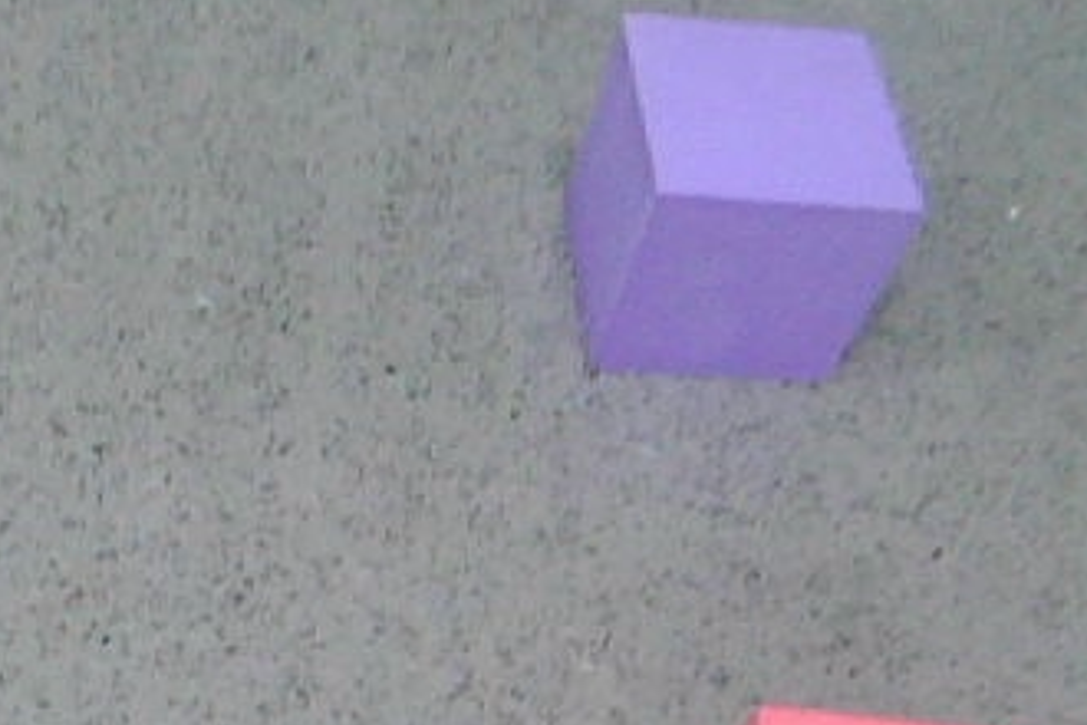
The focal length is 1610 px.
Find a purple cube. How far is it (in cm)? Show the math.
Position in the image: (742, 186)
Opposite edges: (732, 374), (757, 25)
Span in the image = √((757 - 732)² + (374 - 25)²) = 350 px
Actual span ≈ 8.2 cm
Distance = focal length · actual span / span in the image = 1610 · 8.2 / 350 = 37.7 cm
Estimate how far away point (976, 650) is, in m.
0.360
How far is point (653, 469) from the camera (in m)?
0.378
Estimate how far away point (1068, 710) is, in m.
0.355
